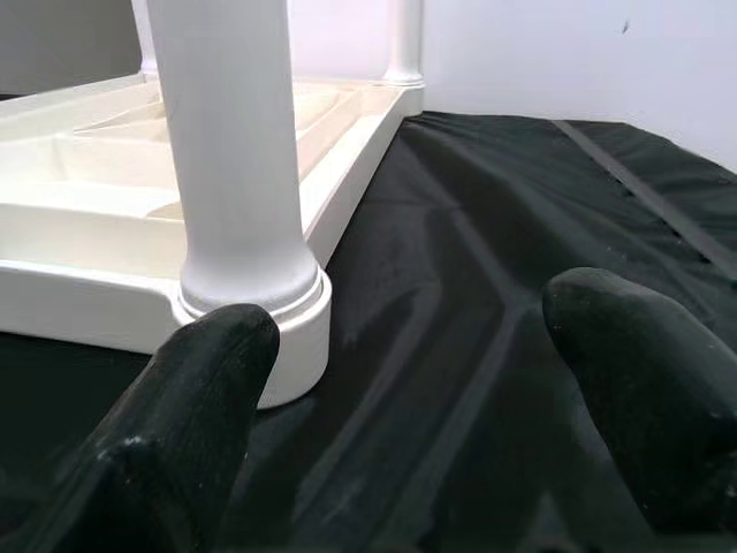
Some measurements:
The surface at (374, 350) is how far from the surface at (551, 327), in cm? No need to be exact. about 9 centimeters
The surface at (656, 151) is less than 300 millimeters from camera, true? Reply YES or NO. NO
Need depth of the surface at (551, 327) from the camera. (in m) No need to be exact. about 0.10 meters
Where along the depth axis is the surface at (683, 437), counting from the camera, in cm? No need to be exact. about 6 centimeters
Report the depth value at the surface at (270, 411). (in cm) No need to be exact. about 15 centimeters
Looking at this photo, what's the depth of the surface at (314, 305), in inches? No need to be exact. about 6 inches
